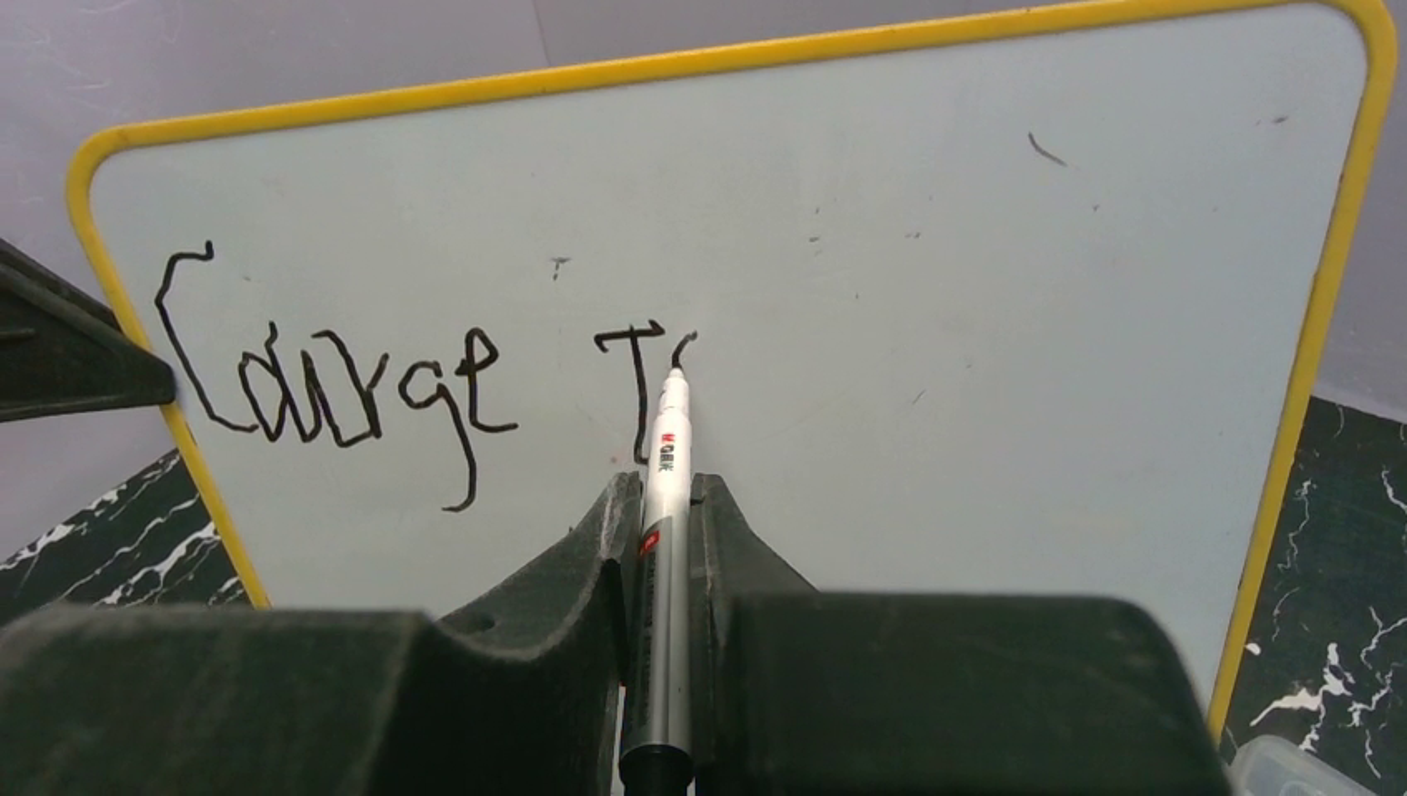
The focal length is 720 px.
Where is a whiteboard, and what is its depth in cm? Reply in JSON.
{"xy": [984, 228], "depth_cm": 19.3}
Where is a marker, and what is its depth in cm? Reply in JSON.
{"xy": [657, 763], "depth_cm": 8.4}
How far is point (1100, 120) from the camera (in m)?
0.180
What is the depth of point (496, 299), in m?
0.211
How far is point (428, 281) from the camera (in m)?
0.209
